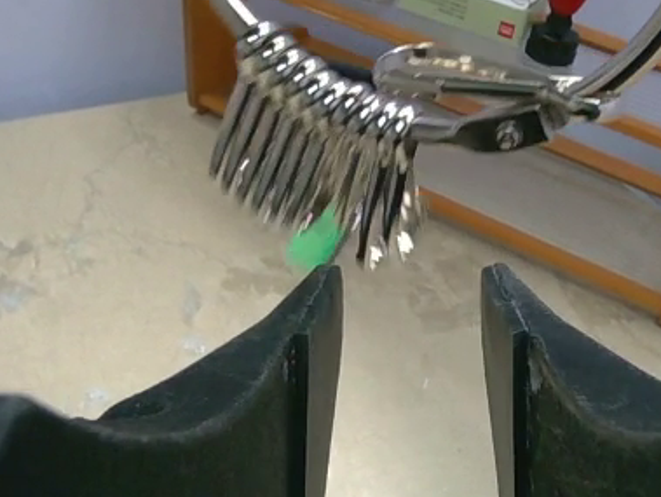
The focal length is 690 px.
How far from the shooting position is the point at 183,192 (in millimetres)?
614

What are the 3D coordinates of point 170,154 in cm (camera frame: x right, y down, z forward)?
(-14.7, -8.8, 65.5)

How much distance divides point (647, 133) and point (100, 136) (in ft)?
1.593

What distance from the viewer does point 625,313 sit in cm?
53.9

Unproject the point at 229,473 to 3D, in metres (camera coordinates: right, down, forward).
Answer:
(-0.009, 0.020, 0.064)

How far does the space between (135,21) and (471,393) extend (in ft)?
1.630

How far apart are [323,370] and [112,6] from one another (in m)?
0.657

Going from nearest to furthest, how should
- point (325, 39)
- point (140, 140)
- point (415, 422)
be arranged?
1. point (415, 422)
2. point (140, 140)
3. point (325, 39)

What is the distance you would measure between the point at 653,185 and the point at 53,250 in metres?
0.535

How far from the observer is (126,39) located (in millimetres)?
712

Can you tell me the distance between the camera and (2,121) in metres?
0.710

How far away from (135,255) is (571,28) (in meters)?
0.393

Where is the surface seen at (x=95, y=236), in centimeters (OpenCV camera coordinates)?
(-18.4, -1.1, 56.7)

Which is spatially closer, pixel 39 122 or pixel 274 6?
pixel 39 122

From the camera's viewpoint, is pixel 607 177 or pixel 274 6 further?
pixel 274 6

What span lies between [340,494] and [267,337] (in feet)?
1.118

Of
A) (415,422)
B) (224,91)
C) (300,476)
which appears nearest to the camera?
(300,476)

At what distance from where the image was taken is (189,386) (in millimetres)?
86

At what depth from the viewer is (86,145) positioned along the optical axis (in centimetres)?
65.4

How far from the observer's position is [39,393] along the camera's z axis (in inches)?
18.06

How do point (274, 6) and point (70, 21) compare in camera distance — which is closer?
point (70, 21)

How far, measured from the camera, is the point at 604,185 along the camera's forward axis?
666 mm

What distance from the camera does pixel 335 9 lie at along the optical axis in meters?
0.550
